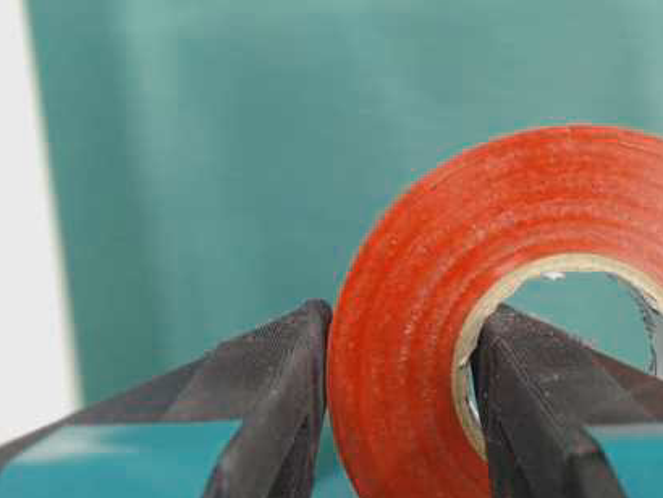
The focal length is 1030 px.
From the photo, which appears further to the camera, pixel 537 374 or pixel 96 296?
pixel 96 296

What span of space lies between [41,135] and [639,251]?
15.9 cm

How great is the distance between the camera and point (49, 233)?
0.244m

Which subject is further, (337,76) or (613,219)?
(337,76)

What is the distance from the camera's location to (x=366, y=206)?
24.2 cm

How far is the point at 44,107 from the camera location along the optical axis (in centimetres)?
24.6

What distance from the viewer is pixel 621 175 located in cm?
13.3

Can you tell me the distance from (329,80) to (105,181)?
5.8cm

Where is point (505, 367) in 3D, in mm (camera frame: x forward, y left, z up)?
(118, -20, -14)

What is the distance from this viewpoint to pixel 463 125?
0.793 feet

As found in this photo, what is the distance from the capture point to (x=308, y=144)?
243mm

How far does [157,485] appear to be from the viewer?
0.270 feet

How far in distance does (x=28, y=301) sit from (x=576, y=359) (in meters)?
0.159

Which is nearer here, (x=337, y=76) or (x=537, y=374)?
(x=537, y=374)

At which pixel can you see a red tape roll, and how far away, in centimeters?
(595, 193), 13.3 centimeters

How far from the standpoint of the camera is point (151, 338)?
0.795 ft

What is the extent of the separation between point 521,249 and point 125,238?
0.431 feet

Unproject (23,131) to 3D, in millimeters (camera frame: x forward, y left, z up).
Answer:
(246, 72, 27)
